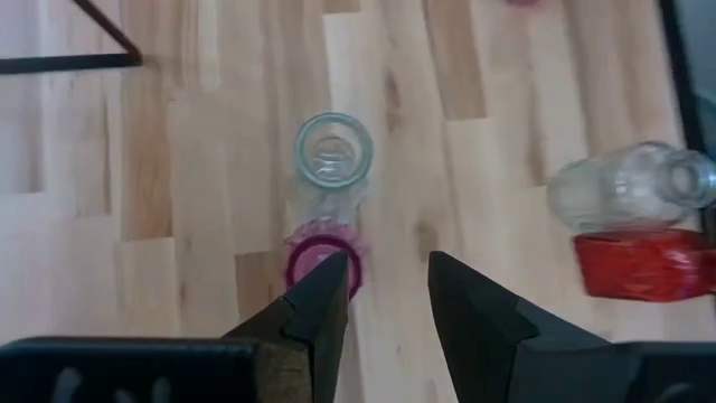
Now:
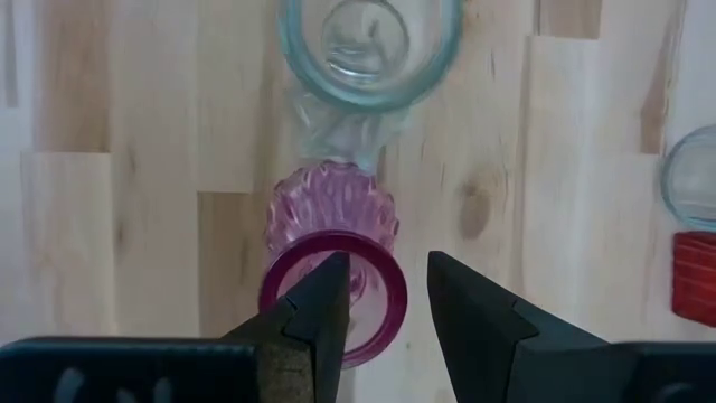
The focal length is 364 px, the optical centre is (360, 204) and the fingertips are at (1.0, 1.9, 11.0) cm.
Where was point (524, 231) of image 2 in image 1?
[465, 251]
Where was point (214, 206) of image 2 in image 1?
[245, 263]
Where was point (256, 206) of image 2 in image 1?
[275, 259]
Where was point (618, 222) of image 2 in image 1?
[529, 235]
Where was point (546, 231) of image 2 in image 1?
[481, 248]
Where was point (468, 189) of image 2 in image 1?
[420, 228]
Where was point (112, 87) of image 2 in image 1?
[173, 193]
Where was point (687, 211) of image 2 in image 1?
[575, 220]
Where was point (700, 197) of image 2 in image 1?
[581, 209]
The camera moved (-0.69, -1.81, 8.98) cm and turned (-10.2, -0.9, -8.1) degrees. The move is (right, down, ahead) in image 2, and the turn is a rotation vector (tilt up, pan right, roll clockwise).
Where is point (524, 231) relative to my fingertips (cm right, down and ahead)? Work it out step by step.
Match in image 1: (465, 251)
Lens distortion: small
Without the rotation = (465, 251) rotated by (10.2, 0.9, 8.1) degrees = (467, 201)
Shift in x = 467 - 524 = -57 px
Pixels from centre = 467 - 360 = 107 px
Depth = (focal length · move right - pixels from centre · move ahead) / shift = (364 · (-0.69) - 107 · 8.98) / (-57) = (-251.16 - 960.86) / (-57) = -1212.02 / (-57) = 21.3 cm
Right of the camera = (x - centre x) · depth / focal length = (524 - 360) · 21.3 / 364 = 9.6 cm
Down from the camera = (y - centre y) · depth / focal length = (231 - 204) · 21.3 / 364 = 1.6 cm
From the fingertips = (right, down, depth) - fingertips = (9.6, 1.6, 21.3) - (1.0, 1.9, 11.0) = (8.6, -0.3, 10.3) cm
Between the fingers? no
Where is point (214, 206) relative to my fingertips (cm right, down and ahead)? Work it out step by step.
Match in image 1: (245, 263)
Lens distortion: small
Without the rotation = (245, 263) rotated by (10.2, 0.9, 8.1) degrees = (250, 182)
Shift in x = 250 - 214 = 36 px
Pixels from centre = 250 - 360 = -110 px
Depth = (focal length · move right - pixels from centre · move ahead) / shift = (364 · (-0.69) - (-110) · 8.98) / 36 = (-251.16 - (-987.8)) / 36 = 736.64 / 36 = 20.5 cm
Right of the camera = (x - centre x) · depth / focal length = (214 - 360) · 20.5 / 364 = -8.2 cm
Down from the camera = (y - centre y) · depth / focal length = (206 - 204) · 20.5 / 364 = 0.1 cm
From the fingertips = (right, down, depth) - fingertips = (-8.2, 0.1, 20.5) - (1.0, 1.9, 11.0) = (-9.2, -1.8, 9.5) cm
Between the fingers? no
